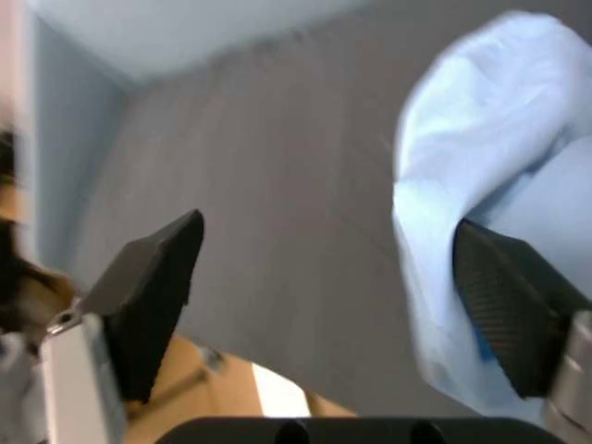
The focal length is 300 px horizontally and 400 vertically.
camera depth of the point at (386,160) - 0.460 m
